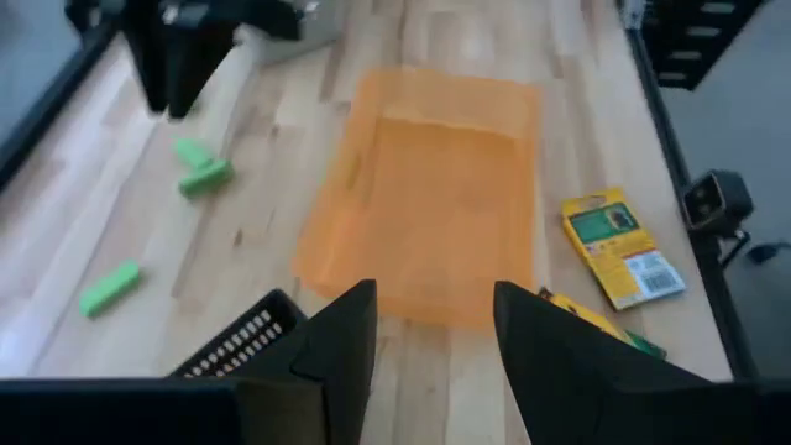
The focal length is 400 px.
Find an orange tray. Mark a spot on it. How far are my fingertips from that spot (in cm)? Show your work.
Where the fingertips would meet: pixel (436, 296), depth ≈ 11.0 cm
Orange tray: pixel (433, 199), depth ≈ 41.8 cm
Ahead = object depth - fingertip depth = 41.8 - 11.0 = 30.8 cm
Right of the fingertips ≈ 2.6 cm
Down from the fingertips ≈ -4.7 cm
Distance = √(ahead² + right² + down²) = √(30.8² + 2.6² + (-4.7)²) = 31.3 cm
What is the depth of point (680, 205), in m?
0.407
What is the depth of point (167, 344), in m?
0.346
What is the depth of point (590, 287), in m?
0.366
